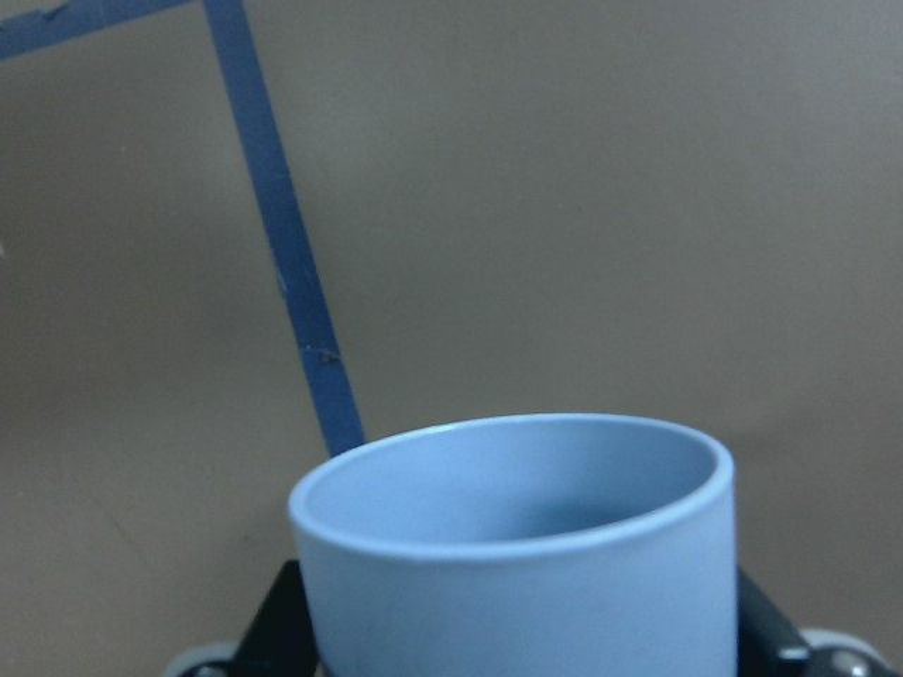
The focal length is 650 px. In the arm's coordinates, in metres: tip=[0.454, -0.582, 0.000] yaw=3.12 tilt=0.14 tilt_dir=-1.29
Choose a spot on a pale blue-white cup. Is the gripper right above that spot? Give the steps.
Pale blue-white cup: pixel (522, 564)
Going straight down, the gripper lands at: (503, 574)
Offset right in the picture ~ 0.002 m
Offset up in the picture ~ 0.023 m
Picture right, in the arm's axes = (cos(yaw), sin(yaw)) = (cos(3.12), sin(3.12)) = (-1.000, 0.022)
Picture up, in the arm's axes = (-sin(yaw), cos(yaw)) = (-0.022, -1.000)
Move = offset right * picture right + offset up * picture up = 0.002 * (-1.000, 0.022) + 0.023 * (-0.022, -1.000) = (-0.003, -0.023) m
Goal = tip + move = (0.454, -0.582) + (-0.003, -0.023) = (0.451, -0.605) m
Length of the move = sqrt((-0.003)**2 + (-0.023)**2) = 0.023 m
Lined up (within 0.02 m)? 0.023 >= 0.02, so no
